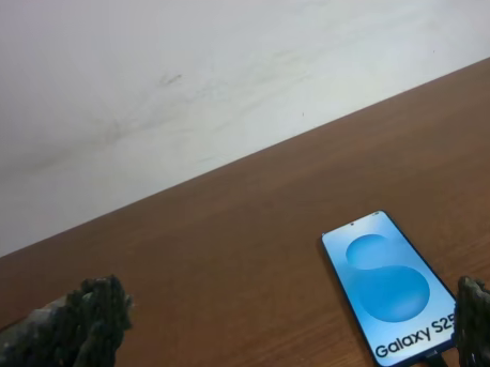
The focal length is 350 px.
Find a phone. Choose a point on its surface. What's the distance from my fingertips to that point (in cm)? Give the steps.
Where the fingertips would meet: at (293, 298), depth ≈ 9.5 cm
Phone: at (401, 302), depth ≈ 27.2 cm
Forward = object depth - fingertip depth = 27.2 - 9.5 = 17.7 cm
Right of the fingertips ≈ 8.3 cm
Down from the fingertips ≈ 6.6 cm
Distance = √(forward² + right² + down²) = √(17.7² + 8.3² + 6.6²) = 20.6 cm
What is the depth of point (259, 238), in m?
0.417
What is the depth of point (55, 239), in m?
0.606
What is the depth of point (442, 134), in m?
0.482
